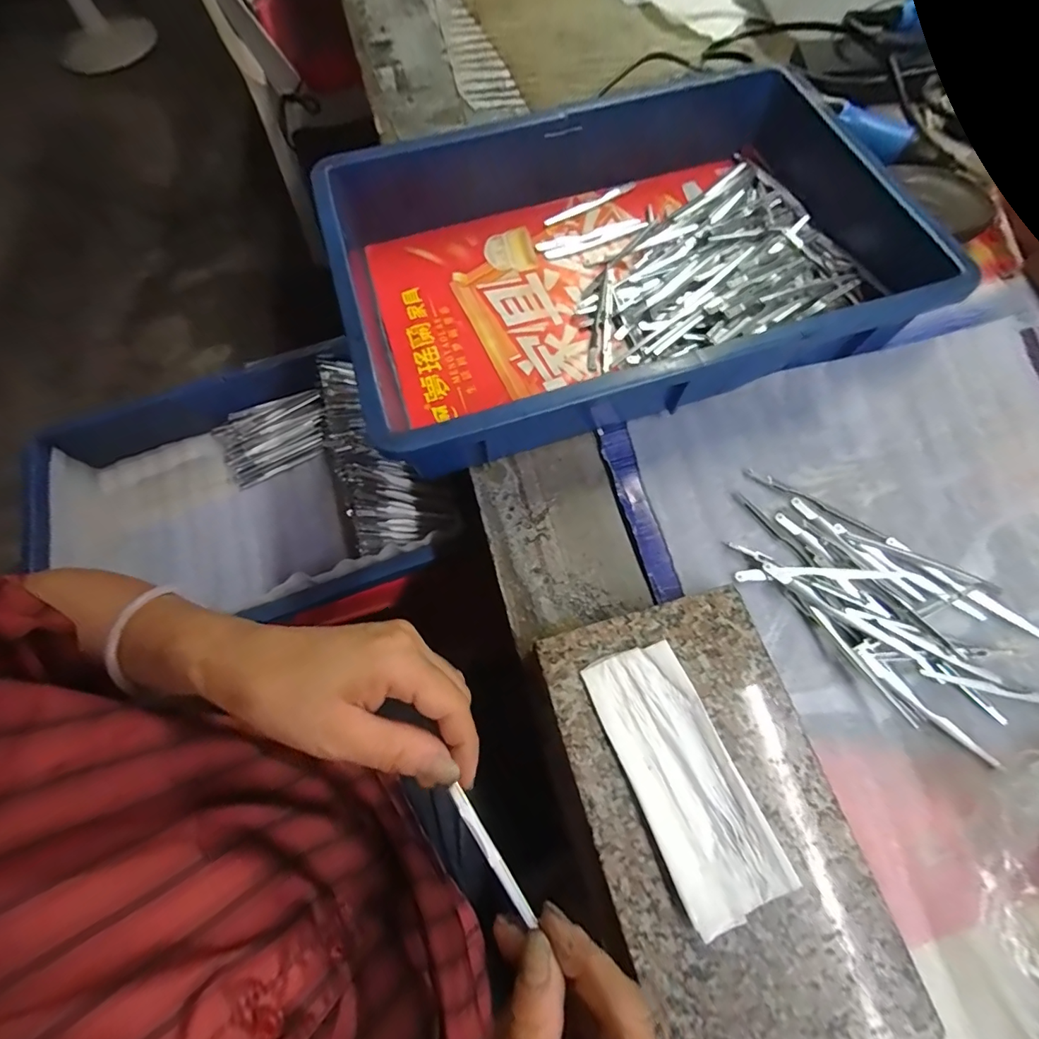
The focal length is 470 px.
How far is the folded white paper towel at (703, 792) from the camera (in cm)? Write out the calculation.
Edge pixels: (602, 658), (745, 922)
Real span ~ 16.4 cm
Span in the image = sqrt((745 - 602)**2 + (922 - 658)**2) = 300 px
Distance = focal length * real span / span in the image = 470 * 16.4 / 300 = 25.7 cm
